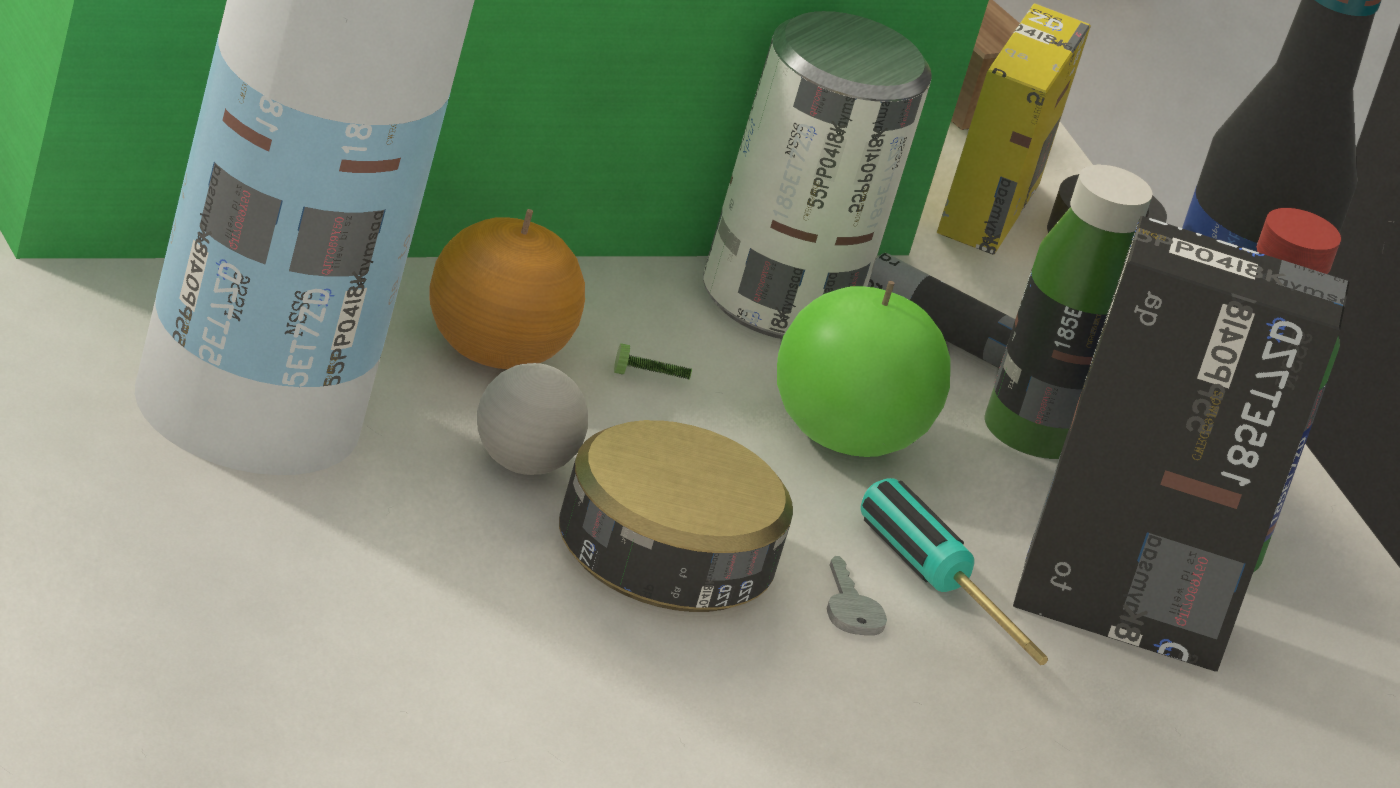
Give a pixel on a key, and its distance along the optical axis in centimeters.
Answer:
[853,605], 228.5 centimeters

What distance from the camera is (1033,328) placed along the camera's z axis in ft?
7.87

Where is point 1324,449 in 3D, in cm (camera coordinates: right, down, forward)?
(32.2, 2.9, 310.1)

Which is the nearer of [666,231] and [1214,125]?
[666,231]

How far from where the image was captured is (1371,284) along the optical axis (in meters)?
3.06

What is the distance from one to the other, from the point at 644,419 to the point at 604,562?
0.13 metres

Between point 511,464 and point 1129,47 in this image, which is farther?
point 1129,47

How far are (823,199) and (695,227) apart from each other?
0.09m

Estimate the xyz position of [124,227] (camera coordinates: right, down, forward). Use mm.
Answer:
(-226, -65, 2365)

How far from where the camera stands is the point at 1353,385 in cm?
307.6

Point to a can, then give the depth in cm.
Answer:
[675,516], 224.6 cm

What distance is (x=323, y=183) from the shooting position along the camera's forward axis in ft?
7.22

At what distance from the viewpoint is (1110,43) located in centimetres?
468.1

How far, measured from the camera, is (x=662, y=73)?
2.43 metres

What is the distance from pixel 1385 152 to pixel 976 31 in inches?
24.27

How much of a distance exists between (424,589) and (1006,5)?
2516 mm

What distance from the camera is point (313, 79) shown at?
2178 mm

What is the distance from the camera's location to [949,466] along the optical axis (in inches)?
94.37
